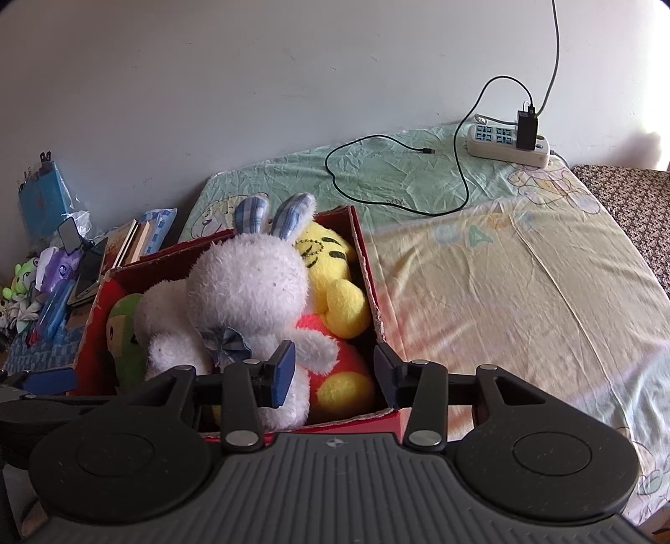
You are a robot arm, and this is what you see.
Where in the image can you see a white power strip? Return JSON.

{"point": [507, 144]}

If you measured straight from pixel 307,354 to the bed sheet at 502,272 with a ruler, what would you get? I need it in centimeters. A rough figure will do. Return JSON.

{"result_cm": 29}

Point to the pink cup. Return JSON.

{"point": null}

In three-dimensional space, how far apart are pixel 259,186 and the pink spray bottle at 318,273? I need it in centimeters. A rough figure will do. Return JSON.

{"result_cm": null}

